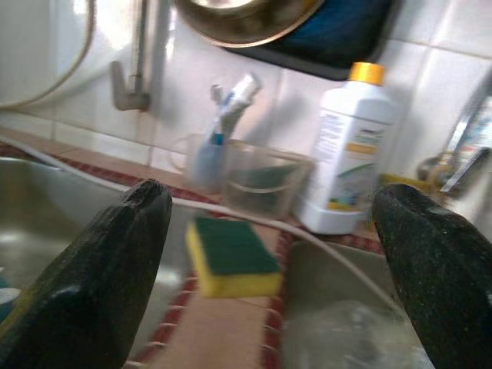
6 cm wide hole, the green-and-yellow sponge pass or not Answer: Nope.
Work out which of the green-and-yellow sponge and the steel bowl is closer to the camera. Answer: The green-and-yellow sponge.
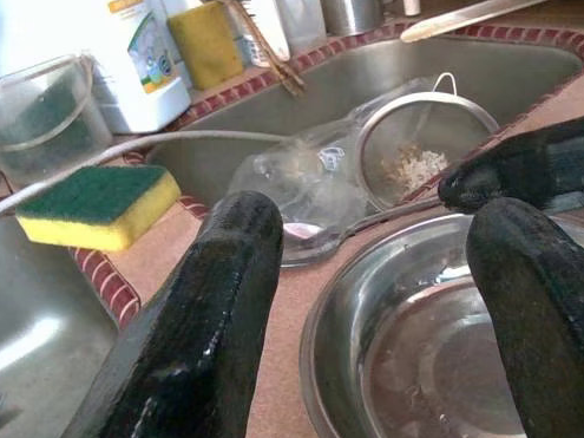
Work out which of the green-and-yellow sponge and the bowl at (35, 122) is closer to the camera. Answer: The green-and-yellow sponge.
